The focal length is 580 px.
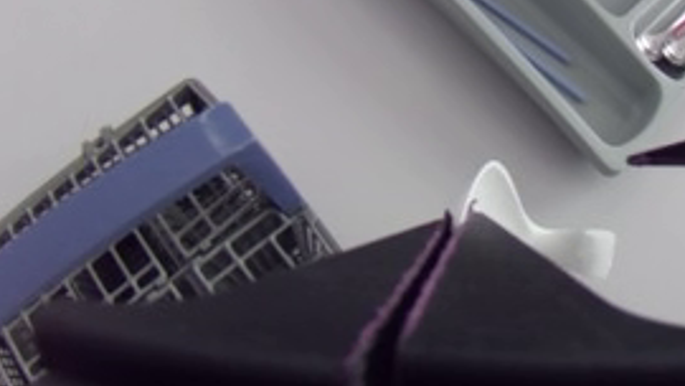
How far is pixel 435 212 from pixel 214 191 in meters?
0.170

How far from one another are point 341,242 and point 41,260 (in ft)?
0.779

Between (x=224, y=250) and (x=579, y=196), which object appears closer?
(x=224, y=250)

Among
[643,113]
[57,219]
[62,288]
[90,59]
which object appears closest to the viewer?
[57,219]

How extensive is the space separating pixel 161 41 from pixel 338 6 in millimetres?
139

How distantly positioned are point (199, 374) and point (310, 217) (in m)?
0.206

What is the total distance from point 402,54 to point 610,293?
225 mm

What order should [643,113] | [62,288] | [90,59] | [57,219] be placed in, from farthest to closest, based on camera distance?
[90,59] → [643,113] → [62,288] → [57,219]

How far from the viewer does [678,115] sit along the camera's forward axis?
0.394m

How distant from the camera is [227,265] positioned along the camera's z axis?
0.801 feet

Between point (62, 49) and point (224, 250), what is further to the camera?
point (62, 49)

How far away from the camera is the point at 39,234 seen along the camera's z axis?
150mm

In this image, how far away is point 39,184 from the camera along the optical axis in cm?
37.9

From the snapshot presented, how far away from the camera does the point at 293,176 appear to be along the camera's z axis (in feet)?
1.255

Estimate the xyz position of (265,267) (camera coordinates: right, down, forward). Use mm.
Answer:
(-34, 32, 245)

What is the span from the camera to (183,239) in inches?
9.80

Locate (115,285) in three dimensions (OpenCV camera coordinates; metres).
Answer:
(-0.102, 0.044, 0.242)

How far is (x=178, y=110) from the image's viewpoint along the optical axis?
10.46 inches

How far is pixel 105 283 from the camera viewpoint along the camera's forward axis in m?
0.243

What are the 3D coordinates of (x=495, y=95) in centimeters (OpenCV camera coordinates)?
(11.0, -7.0, 39.9)

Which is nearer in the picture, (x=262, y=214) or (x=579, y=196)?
(x=262, y=214)

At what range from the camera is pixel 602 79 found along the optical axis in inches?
15.66
